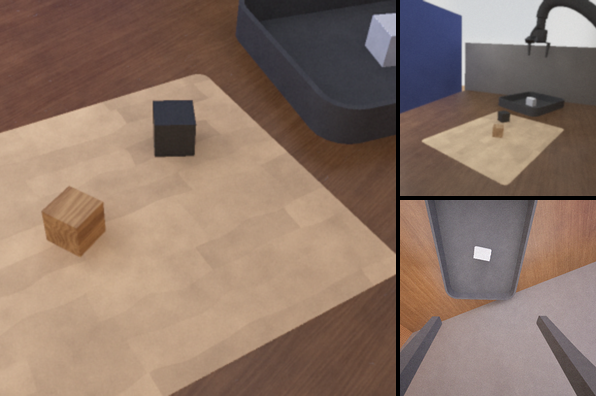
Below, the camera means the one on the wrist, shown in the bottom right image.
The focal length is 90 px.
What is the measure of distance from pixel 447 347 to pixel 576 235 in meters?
0.555

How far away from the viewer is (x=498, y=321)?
0.310 meters

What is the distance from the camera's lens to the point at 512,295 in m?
0.358

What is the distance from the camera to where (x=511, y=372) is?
0.192m

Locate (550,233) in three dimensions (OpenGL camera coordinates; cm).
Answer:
(15.8, 19.8, -30.5)

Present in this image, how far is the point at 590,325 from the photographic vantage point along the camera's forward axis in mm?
216

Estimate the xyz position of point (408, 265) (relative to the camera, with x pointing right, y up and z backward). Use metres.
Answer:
(-0.313, 0.114, -0.288)

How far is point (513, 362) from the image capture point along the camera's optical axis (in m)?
0.205

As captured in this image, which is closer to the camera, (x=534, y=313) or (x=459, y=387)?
(x=459, y=387)

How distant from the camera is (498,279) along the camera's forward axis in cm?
35.9

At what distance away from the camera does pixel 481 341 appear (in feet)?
0.899

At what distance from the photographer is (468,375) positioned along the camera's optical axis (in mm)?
212

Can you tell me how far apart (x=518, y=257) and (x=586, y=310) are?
0.229 meters

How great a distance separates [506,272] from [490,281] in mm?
68

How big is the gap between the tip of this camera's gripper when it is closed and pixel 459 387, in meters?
0.219

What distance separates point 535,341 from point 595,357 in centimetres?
9.3

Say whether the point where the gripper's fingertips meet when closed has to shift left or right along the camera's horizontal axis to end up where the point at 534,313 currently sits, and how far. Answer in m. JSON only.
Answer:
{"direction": "right", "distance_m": 0.116}

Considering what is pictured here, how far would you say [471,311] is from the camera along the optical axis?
0.412 m

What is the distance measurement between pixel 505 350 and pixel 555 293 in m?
0.239

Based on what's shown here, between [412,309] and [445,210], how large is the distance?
41.5cm

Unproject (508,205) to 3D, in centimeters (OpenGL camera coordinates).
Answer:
(2.7, 24.7, -25.0)
